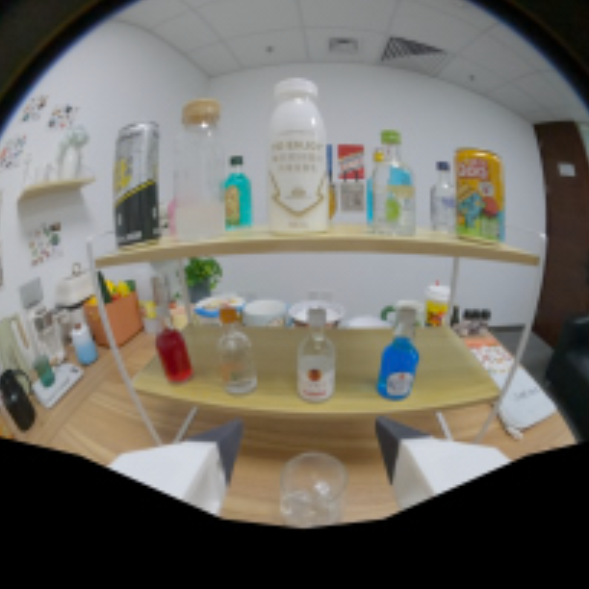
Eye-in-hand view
(1) Please compute the straight-line distance between the spot at [446, 483] and the white bottle at [298, 157].
Solution: 213 mm
(2) please estimate depth for the white bottle at [298, 157]
Solution: 176 mm
(3) Tell me how far into the scene the spot at [154, 373] sits, measured from the camera.
Solution: 295 mm
(4) Which is nearer to the camera, would you say: the spot at [293, 255] or the spot at [168, 243]?
Solution: the spot at [168, 243]
(5) Would the spot at [304, 460] be more than 400 mm from the camera in this shot?
Solution: nope
